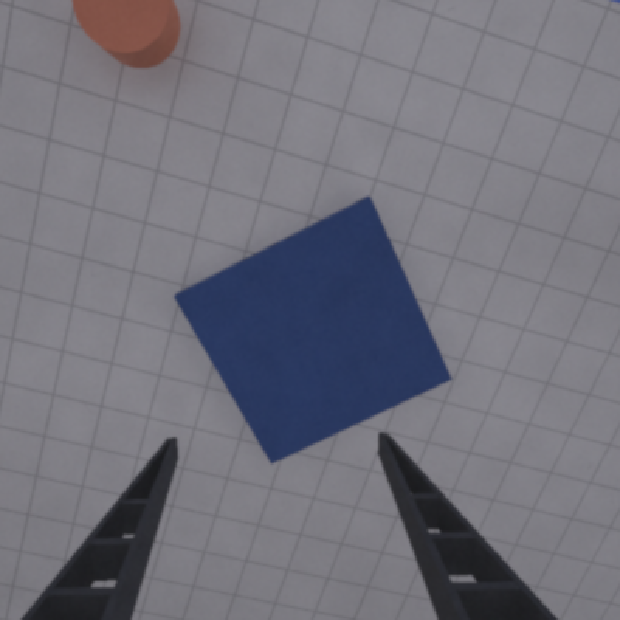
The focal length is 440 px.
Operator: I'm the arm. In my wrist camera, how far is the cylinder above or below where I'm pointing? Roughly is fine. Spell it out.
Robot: up: one hundred forty-one millimetres
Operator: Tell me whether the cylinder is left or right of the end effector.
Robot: left
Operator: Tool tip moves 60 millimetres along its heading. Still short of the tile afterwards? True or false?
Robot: true
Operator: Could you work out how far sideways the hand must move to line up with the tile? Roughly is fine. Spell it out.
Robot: right: twenty-one millimetres
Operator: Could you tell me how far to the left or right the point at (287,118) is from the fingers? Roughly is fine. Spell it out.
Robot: right: five millimetres
